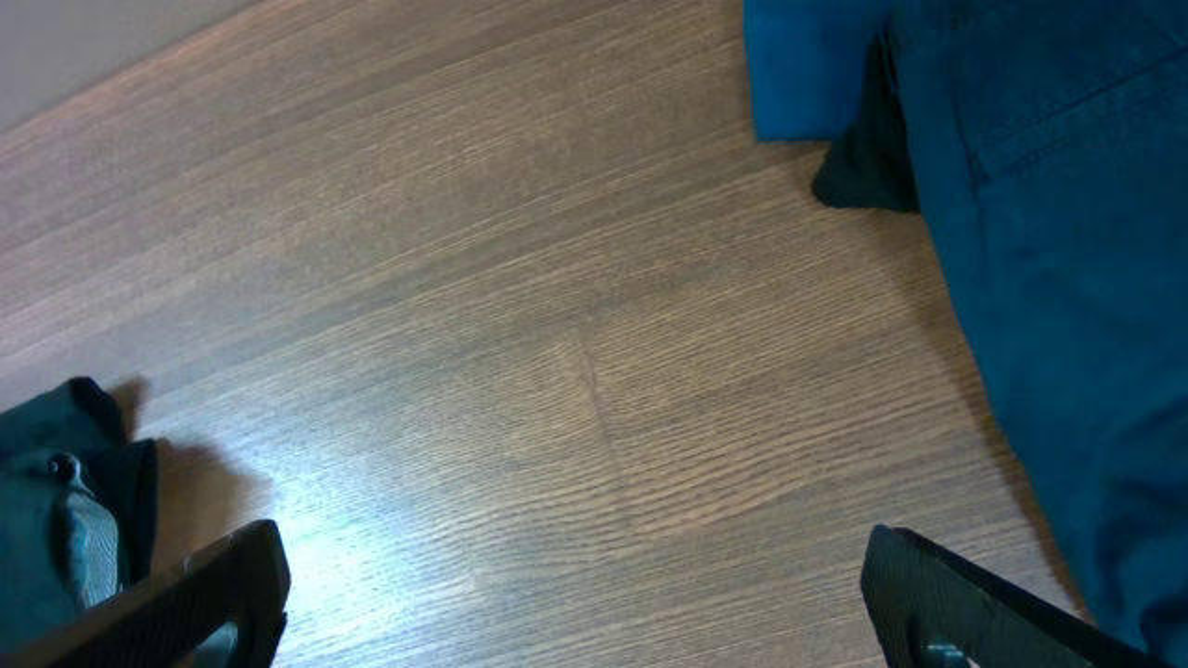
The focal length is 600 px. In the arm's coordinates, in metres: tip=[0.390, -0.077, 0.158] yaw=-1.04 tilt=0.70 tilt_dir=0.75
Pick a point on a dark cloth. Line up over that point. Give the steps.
Dark cloth: at (1045, 82)
Where the gripper would land: (663, 514)
Gap right in the image: about 0.150 m
Gap up in the image: about 0.158 m
Image right, in the arm's axes = (cos(yaw), sin(yaw)) = (cos(-1.04), sin(-1.04)) = (0.506, -0.862)
Image up, in the arm's axes = (-sin(yaw), cos(yaw)) = (0.862, 0.506)
Move = gap right * image right + gap up * image up = 0.150 * (0.506, -0.862) + 0.158 * (0.862, 0.506) = (0.212, -0.049) m
Target = tip + move = (0.390, -0.077) + (0.212, -0.049) = (0.602, -0.126) m
Length of the move = sqrt(0.212^2 + (-0.049)^2) = 0.218 m
Lined up before moving (within 0.02 m)? 0.218 >= 0.02, so no
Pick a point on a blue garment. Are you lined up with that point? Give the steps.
Blue garment: at (806, 36)
Where the gripper would land: (663, 514)
Gap right in the image: about 0.073 m
Gap up in the image: about 0.216 m
Image right, in the arm's axes = (cos(yaw), sin(yaw)) = (cos(-1.04), sin(-1.04)) = (0.506, -0.862)
Image up, in the arm's axes = (-sin(yaw), cos(yaw)) = (0.862, 0.506)
Move = gap right * image right + gap up * image up = 0.073 * (0.506, -0.862) + 0.216 * (0.862, 0.506) = (0.223, 0.046) m
Target = tip + move = (0.390, -0.077) + (0.223, 0.046) = (0.613, -0.031) m
Length of the move = sqrt(0.223^2 + 0.046^2) = 0.228 m
Lined up (within 0.02 m)? 0.228 >= 0.02, so no
